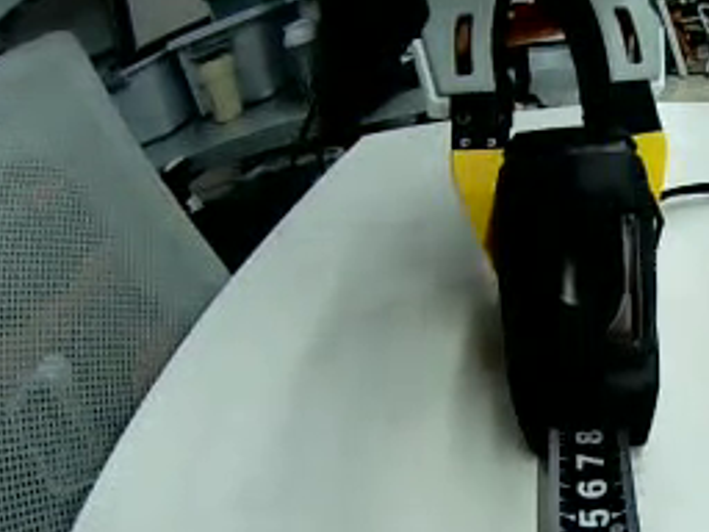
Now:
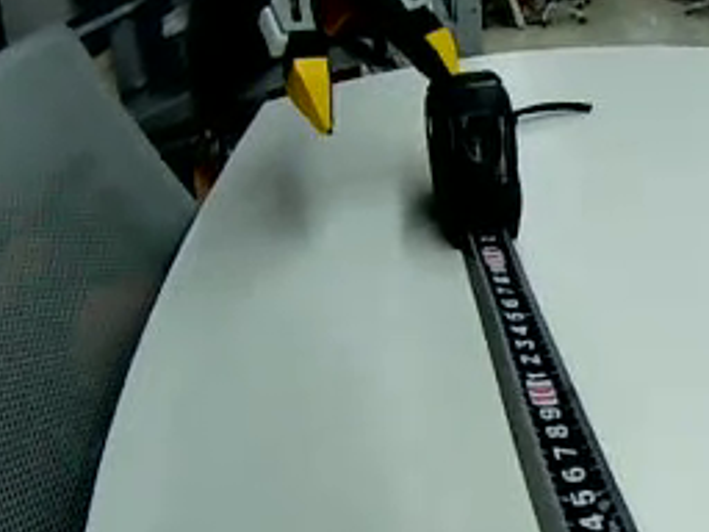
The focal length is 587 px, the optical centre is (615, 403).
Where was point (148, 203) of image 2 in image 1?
[156, 272]
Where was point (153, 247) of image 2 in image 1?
[156, 335]
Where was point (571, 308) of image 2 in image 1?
out of view
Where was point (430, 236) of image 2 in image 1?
[509, 413]
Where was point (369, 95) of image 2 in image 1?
hidden
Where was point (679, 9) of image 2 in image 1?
out of view
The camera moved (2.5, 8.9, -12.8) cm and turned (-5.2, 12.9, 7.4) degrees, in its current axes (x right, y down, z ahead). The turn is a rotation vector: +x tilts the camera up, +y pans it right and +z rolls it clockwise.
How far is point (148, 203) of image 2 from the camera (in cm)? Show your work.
Match in image 1: (156, 272)
Lens distortion: too large to triangulate
Depth by eye ≈ 30.5 cm
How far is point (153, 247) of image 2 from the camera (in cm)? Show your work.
Match in image 1: (156, 335)
Lens distortion: too large to triangulate
Depth by eye ≈ 30.8 cm
